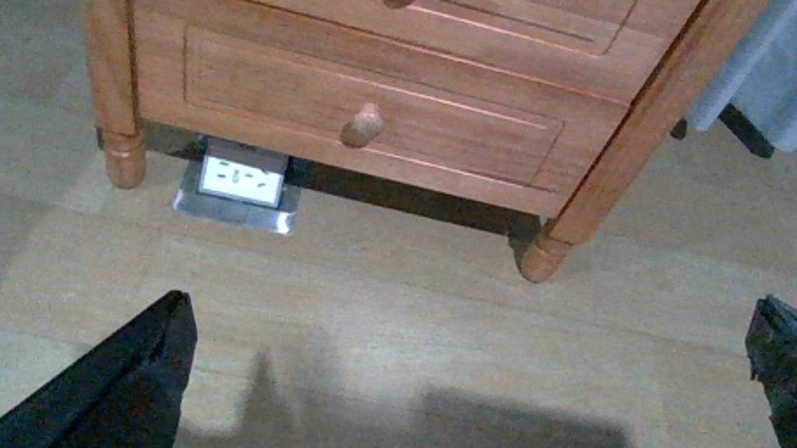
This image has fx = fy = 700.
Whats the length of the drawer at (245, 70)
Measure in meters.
0.358
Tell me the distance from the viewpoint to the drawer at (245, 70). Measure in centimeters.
52.3
